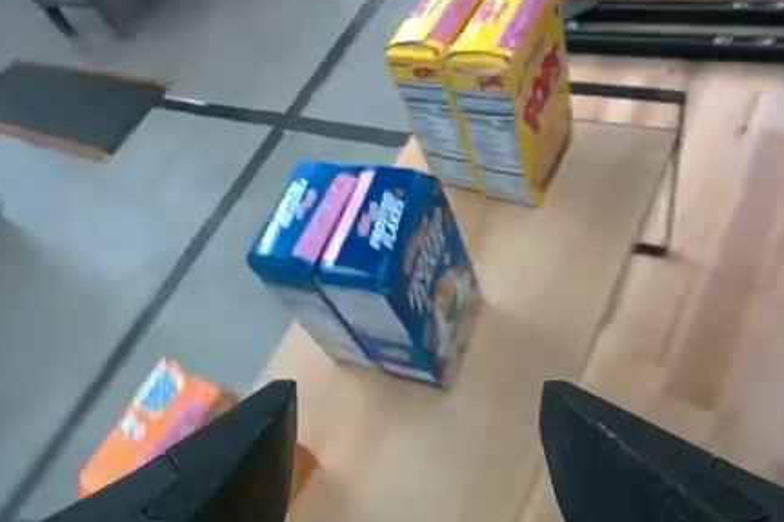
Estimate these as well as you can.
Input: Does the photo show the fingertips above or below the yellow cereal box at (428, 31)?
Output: In the photo, the fingertips are below the yellow cereal box at (428, 31).
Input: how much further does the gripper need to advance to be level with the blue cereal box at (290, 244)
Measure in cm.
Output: Something like 19.0 cm.
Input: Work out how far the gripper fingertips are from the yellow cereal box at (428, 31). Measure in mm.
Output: Approximately 296 mm.
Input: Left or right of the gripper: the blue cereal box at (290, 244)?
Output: It's left for the blue cereal box at (290, 244).
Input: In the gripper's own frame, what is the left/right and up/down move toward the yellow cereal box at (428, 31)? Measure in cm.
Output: Shift 2.1 cm right and 8.9 cm up.
